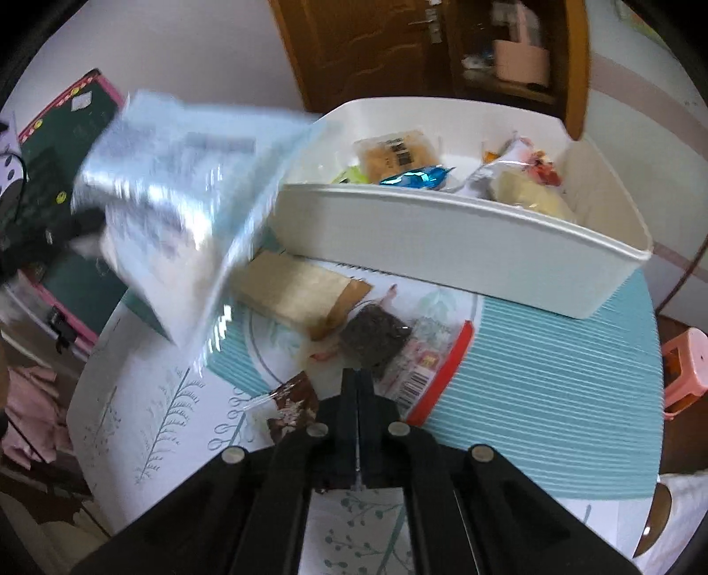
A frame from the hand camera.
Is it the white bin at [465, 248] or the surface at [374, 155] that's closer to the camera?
the white bin at [465, 248]
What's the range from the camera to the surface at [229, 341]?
around 23.4 cm
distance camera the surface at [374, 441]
around 7.8 cm
